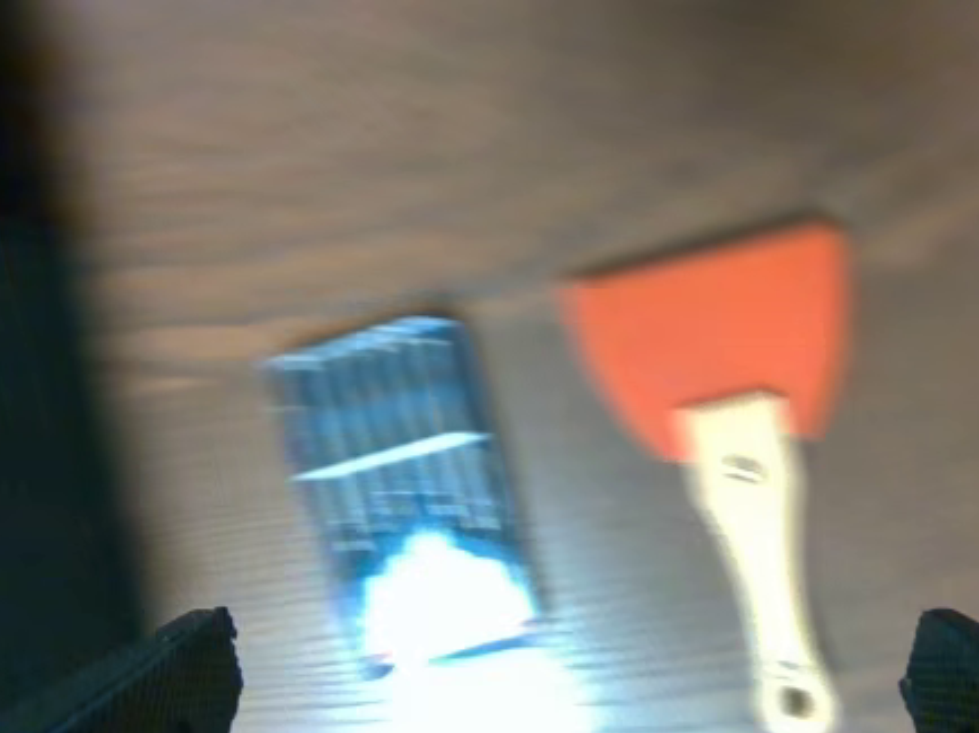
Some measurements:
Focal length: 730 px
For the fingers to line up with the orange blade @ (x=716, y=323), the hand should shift 5.4 cm to the right.
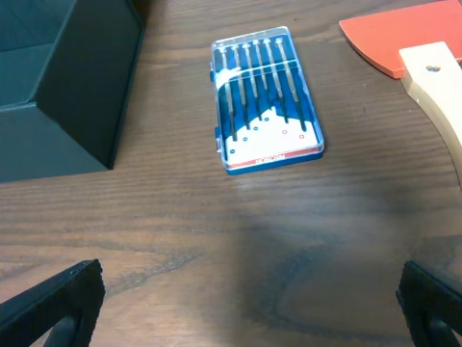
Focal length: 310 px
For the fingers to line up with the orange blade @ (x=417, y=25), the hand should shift 13.5 cm to the right.
